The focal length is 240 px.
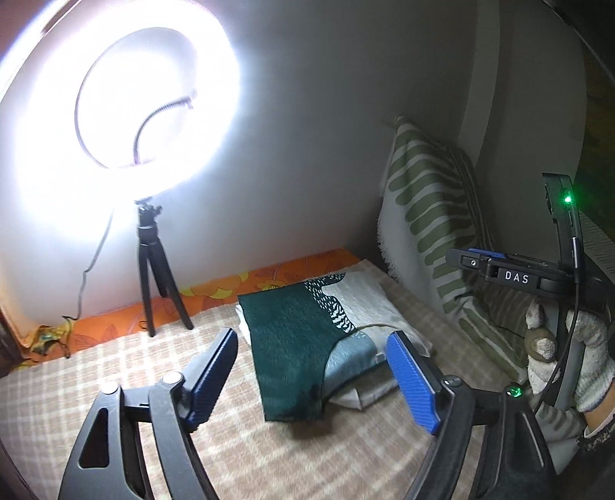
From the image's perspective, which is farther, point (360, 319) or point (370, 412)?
point (360, 319)

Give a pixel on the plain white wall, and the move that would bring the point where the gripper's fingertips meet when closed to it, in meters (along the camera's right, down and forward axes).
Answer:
(327,115), offset (0.034, -0.292, 0.227)

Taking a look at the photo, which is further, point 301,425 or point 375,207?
point 375,207

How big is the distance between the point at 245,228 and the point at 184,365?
24.8cm

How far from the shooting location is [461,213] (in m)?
0.518

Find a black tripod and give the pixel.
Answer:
[154,265]

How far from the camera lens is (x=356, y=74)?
0.335 meters

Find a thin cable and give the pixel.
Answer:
(87, 270)

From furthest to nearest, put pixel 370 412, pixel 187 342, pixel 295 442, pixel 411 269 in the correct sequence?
1. pixel 411 269
2. pixel 187 342
3. pixel 370 412
4. pixel 295 442

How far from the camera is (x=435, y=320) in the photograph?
470 millimetres

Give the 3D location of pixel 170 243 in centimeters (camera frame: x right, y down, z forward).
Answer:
(-22.0, -2.8, 32.5)

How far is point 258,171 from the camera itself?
35.1 cm

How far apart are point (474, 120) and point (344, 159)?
681 millimetres

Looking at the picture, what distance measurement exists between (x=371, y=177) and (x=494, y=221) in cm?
71.9

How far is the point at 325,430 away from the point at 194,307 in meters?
0.294

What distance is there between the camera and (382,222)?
1.873ft

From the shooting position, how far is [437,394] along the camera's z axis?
64mm

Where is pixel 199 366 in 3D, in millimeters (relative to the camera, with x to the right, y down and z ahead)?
(-43, 42, 79)

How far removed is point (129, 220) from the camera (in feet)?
0.871

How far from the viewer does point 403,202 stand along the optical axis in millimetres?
514
